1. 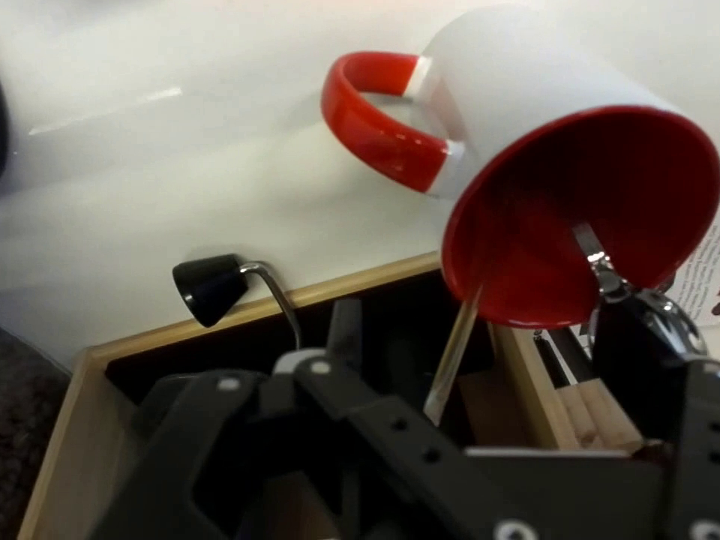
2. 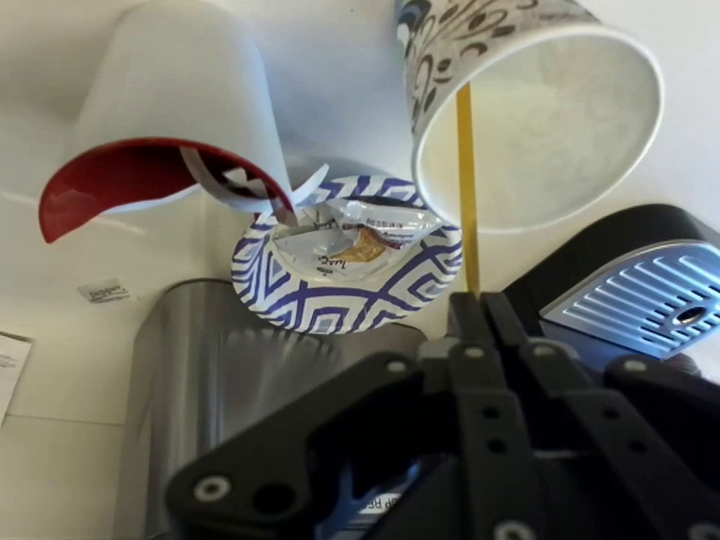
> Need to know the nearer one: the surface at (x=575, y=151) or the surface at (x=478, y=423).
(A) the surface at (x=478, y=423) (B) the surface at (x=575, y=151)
A
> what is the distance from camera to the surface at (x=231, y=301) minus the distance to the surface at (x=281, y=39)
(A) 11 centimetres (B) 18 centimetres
A
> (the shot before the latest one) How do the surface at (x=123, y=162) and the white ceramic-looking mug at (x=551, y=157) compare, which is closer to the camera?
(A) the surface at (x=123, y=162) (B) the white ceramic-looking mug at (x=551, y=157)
B
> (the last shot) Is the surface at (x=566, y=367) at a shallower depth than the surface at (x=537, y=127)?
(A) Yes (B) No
A
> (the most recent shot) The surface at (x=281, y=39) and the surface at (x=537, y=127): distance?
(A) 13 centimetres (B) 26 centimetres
A
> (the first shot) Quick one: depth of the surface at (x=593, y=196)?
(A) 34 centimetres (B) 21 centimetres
B
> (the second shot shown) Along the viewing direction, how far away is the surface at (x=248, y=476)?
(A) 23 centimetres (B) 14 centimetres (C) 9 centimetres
C
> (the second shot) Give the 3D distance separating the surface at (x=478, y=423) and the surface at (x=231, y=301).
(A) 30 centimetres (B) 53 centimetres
A
